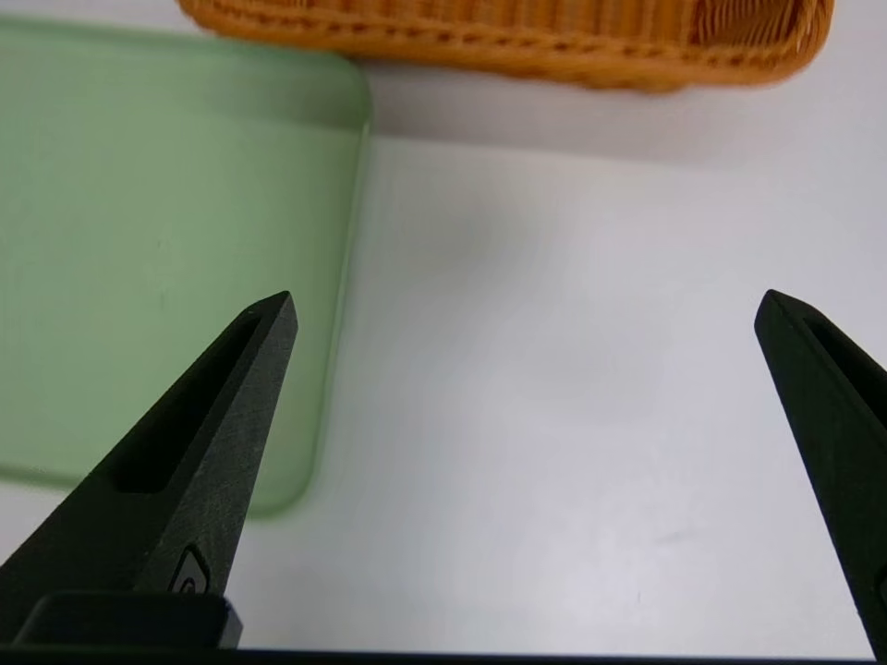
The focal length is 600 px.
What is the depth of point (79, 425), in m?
0.34
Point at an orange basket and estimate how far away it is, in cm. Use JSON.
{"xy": [646, 44], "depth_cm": 25.8}
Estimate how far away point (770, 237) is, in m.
0.34
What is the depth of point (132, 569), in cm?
6.1
